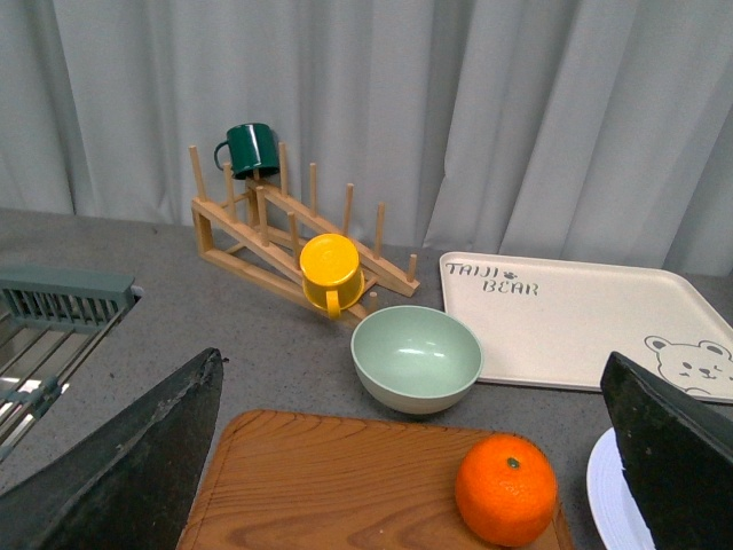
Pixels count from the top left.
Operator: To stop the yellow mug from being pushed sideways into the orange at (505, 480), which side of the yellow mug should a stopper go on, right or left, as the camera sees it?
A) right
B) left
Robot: A
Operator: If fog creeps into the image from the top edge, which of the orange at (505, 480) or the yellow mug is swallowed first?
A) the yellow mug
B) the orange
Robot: A
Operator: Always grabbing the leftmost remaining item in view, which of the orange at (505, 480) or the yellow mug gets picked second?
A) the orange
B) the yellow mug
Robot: A
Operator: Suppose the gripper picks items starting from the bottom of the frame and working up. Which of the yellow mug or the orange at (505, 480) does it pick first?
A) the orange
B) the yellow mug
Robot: A
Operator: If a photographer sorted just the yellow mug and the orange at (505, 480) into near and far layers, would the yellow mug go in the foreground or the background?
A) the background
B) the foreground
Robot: A
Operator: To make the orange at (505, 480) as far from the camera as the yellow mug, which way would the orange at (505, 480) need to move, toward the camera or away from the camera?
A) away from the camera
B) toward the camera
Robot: A
